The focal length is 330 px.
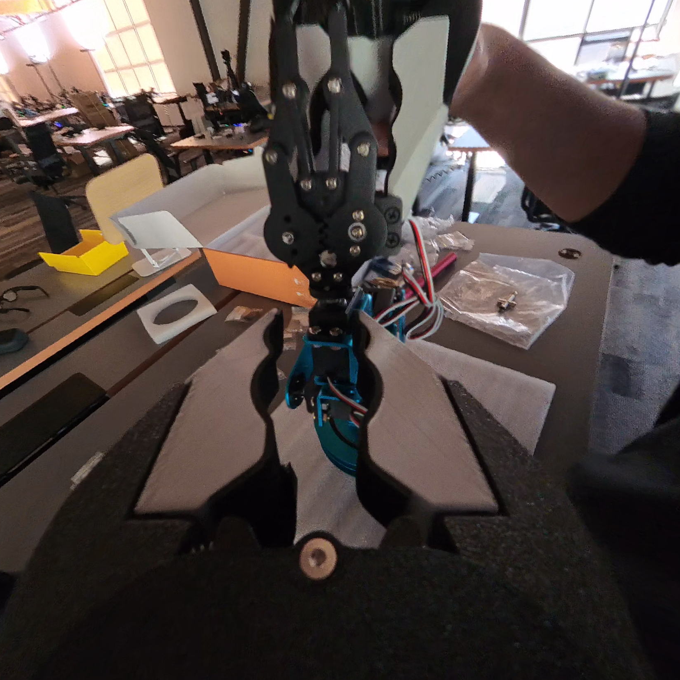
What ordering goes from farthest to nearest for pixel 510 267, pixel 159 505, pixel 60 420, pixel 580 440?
pixel 510 267 → pixel 60 420 → pixel 580 440 → pixel 159 505

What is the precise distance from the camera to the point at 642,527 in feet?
0.74

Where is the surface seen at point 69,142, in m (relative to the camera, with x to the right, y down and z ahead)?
(-3.738, -2.715, 4.405)

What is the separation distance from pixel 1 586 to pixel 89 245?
65.54 inches

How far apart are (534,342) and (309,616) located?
0.51m

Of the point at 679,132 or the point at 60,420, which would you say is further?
the point at 60,420

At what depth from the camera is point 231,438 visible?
2.94 inches

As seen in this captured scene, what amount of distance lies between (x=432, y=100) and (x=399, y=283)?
448 millimetres

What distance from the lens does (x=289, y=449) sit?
0.39 m

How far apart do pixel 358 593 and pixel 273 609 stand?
1.2 centimetres

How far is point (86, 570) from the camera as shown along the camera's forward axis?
0.166 feet

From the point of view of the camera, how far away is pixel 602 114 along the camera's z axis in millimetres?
252

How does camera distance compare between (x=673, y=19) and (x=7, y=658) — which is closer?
(x=7, y=658)

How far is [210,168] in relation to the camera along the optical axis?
0.93 m

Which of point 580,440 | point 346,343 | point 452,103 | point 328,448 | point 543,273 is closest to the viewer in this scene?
point 346,343

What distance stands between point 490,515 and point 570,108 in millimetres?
306

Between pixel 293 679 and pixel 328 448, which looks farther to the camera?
pixel 328 448

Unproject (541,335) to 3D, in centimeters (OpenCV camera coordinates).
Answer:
(28.1, -0.6, 48.0)

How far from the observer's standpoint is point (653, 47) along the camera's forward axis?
4.24 m

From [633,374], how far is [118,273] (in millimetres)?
2408

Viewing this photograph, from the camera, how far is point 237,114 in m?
4.63

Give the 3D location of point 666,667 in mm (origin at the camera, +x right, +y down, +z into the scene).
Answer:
(167, 169, 177)

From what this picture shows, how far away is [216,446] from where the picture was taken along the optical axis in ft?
0.24
